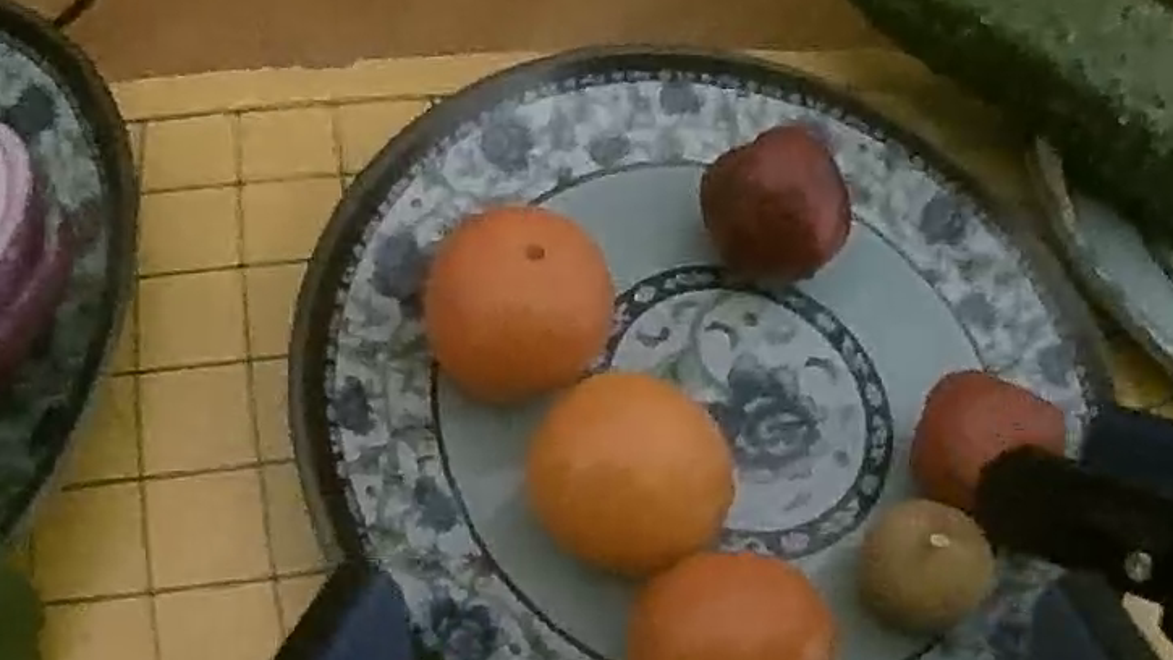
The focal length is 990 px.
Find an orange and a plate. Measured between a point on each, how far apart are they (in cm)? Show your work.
Orange: at (515, 298), depth ≈ 16.5 cm
Plate: at (821, 371), depth ≈ 21.2 cm
Difference across the image ≈ 5.9 cm
Depth difference = 21.2 - 16.5 = 4.7 cm
Total distance = sqrt(difference across the image^2 + depth difference^2) = sqrt(5.9^2 + 4.7^2) = 7.5 cm
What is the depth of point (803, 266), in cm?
20.6
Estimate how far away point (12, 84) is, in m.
0.18
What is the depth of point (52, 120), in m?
0.18
